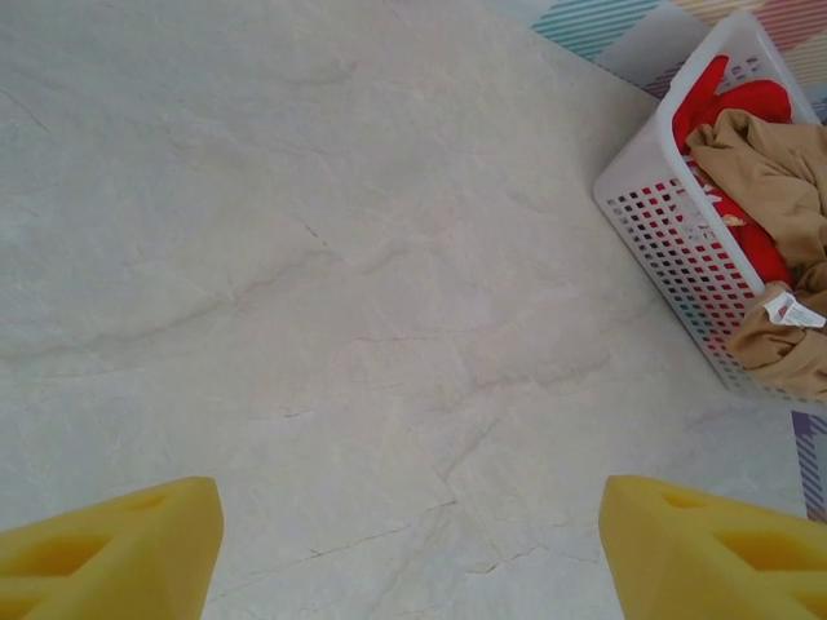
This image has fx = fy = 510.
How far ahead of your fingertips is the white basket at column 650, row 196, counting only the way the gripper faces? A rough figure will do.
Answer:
340 mm
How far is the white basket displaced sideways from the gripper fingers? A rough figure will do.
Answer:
Right by 199 mm
